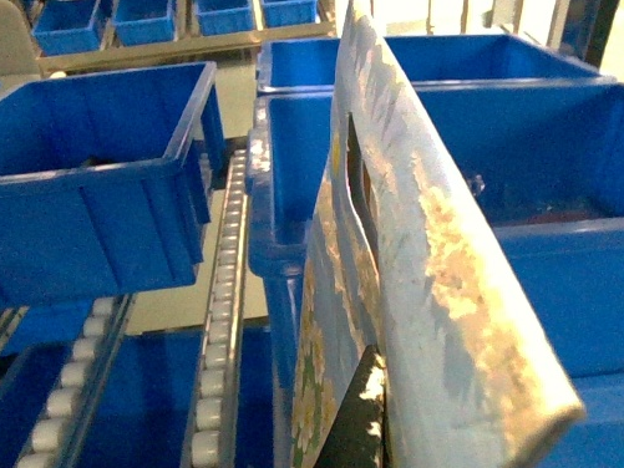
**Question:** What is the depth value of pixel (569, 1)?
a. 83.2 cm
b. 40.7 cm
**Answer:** a

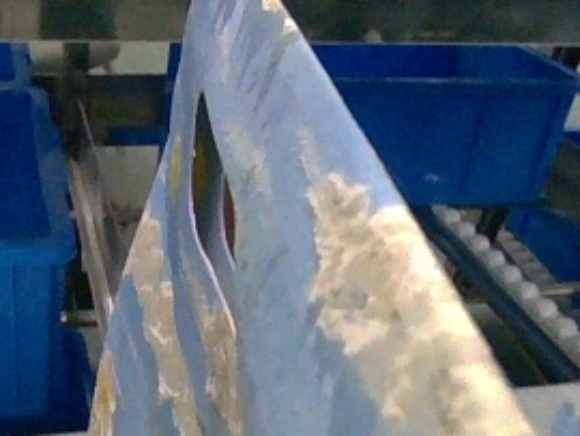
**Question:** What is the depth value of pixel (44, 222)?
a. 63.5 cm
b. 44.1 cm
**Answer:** a

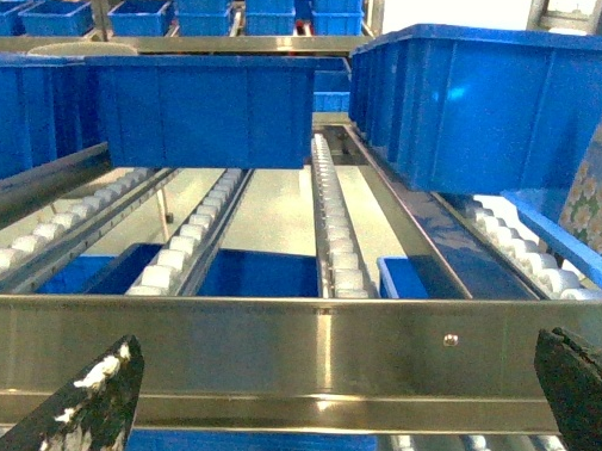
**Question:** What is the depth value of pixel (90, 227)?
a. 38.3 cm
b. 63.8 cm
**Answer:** b

